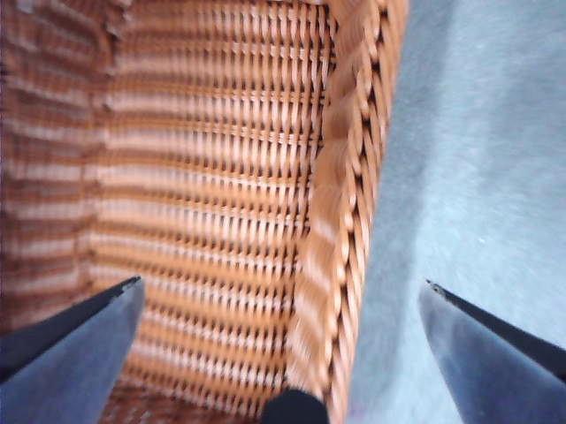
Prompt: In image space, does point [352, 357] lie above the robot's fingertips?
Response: no

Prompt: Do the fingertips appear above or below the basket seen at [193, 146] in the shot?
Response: below

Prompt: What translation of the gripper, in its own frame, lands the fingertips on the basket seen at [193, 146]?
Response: left 54 mm, up 26 mm and forward 106 mm

